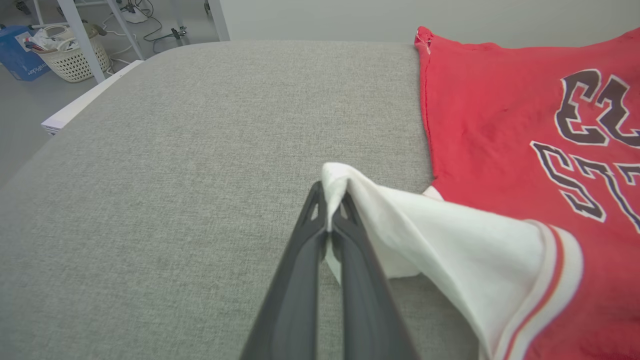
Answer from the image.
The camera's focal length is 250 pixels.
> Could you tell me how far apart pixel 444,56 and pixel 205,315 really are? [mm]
I get 332 millimeters.
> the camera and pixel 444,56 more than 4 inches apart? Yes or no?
Yes
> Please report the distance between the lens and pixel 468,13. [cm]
49 centimeters or so.
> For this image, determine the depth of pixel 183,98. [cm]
Approximately 25 centimeters.
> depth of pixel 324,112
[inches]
The camera is 9 inches from pixel 324,112.
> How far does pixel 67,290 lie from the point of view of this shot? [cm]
Approximately 14 centimeters.
